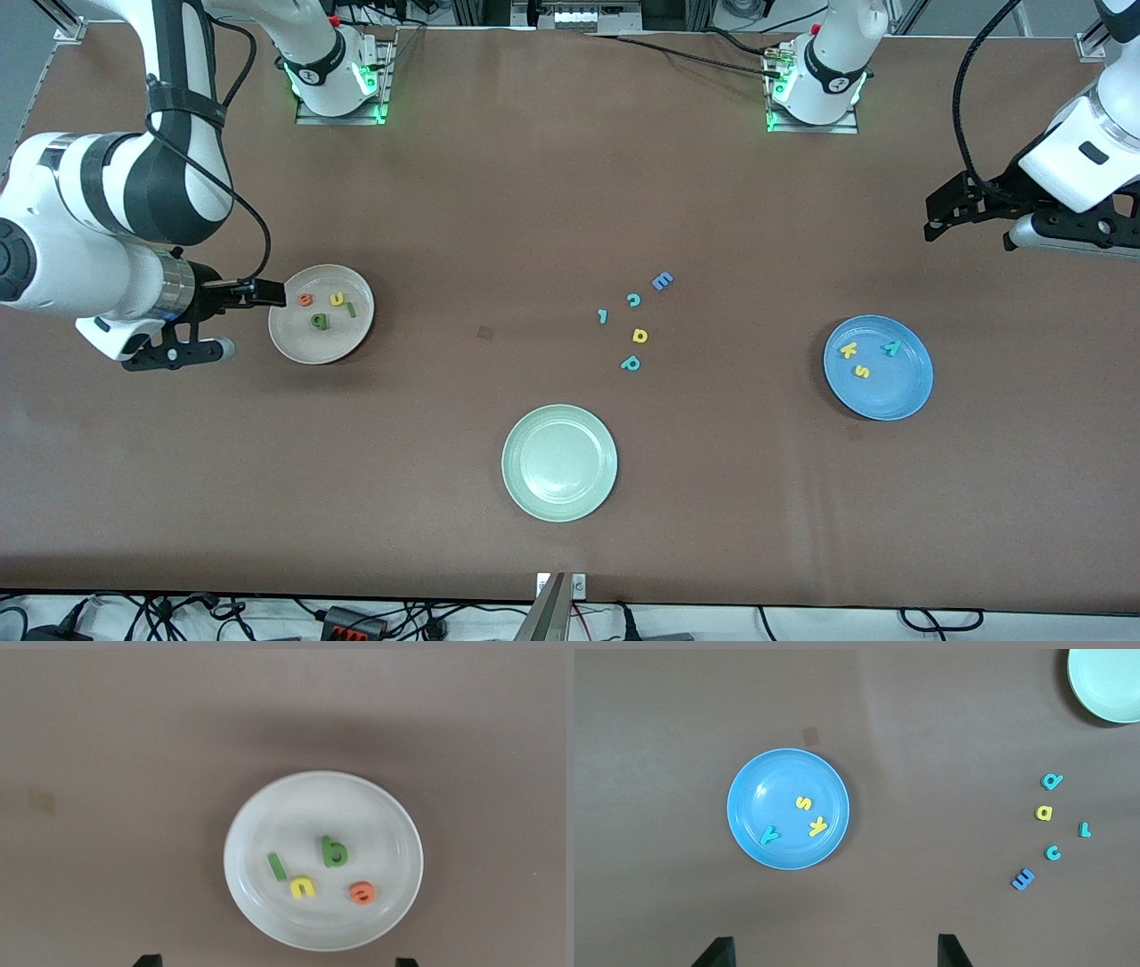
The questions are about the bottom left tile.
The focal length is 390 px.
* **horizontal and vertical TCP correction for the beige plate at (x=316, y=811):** right: 2.1cm, then up: 4.4cm
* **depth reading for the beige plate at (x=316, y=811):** 39.4cm
